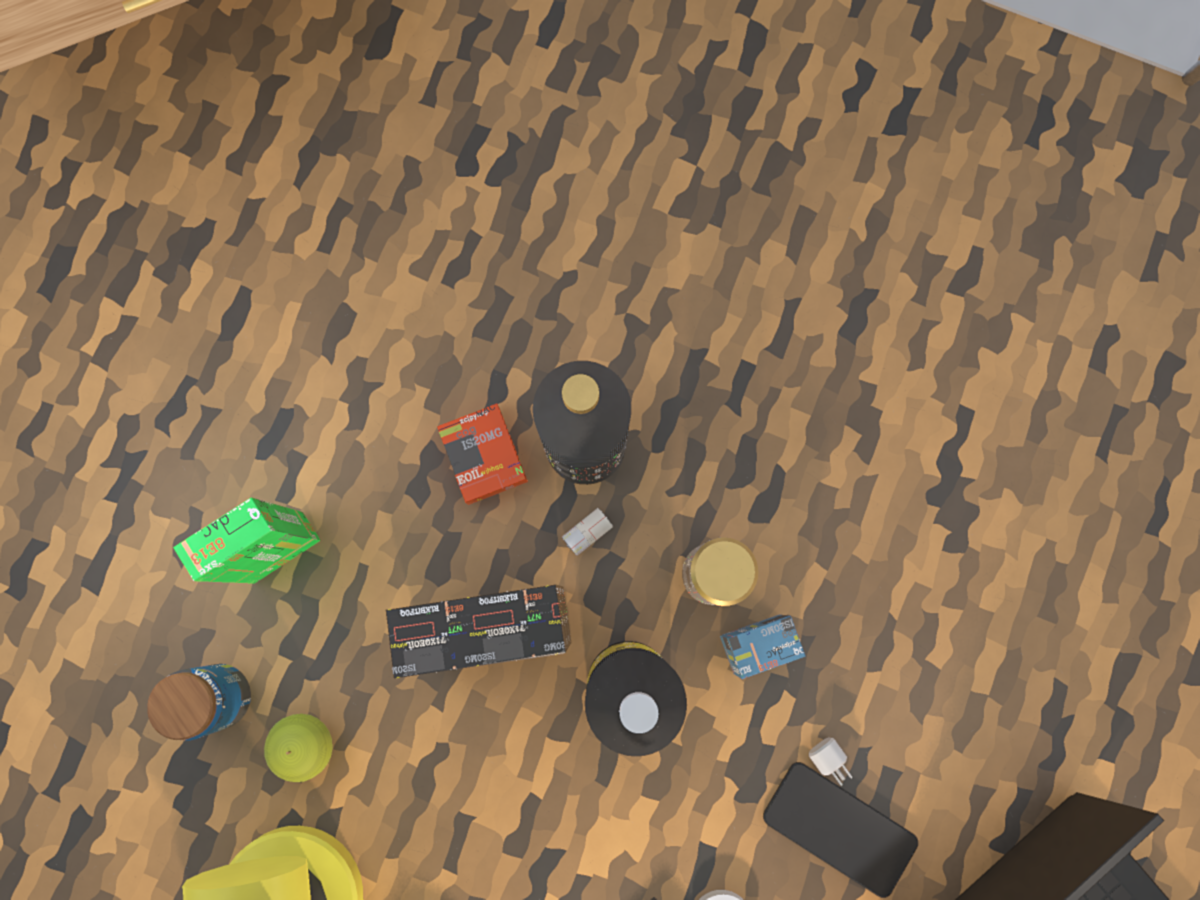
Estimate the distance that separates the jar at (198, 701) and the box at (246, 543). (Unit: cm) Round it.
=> 17
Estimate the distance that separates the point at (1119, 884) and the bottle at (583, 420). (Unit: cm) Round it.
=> 75
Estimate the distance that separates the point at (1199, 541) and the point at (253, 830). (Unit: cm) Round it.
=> 106
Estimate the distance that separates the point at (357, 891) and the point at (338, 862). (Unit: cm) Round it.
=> 4
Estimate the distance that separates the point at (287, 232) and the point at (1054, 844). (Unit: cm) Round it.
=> 103
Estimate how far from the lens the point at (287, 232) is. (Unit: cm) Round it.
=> 123
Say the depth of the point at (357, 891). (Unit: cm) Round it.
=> 111
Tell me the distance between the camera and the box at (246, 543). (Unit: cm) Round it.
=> 101
